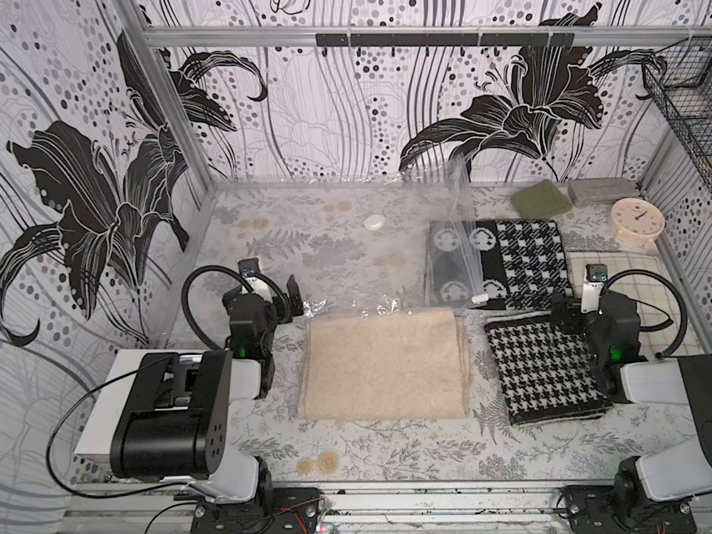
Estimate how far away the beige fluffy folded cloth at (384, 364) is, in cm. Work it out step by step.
True span ≈ 33.0 cm
Edge pixels: (299, 364), (470, 364)
Span in the image = 470 − 299 = 171 px
Focal length ≈ 460 px
Depth = focal length × true span ÷ span in the image = 460 × 33.0 ÷ 171 = 88.8 cm
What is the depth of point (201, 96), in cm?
106.0
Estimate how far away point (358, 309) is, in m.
0.935
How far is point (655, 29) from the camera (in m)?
0.947
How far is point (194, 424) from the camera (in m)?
0.460
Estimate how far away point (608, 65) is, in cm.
101.8
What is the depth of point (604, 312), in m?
0.743
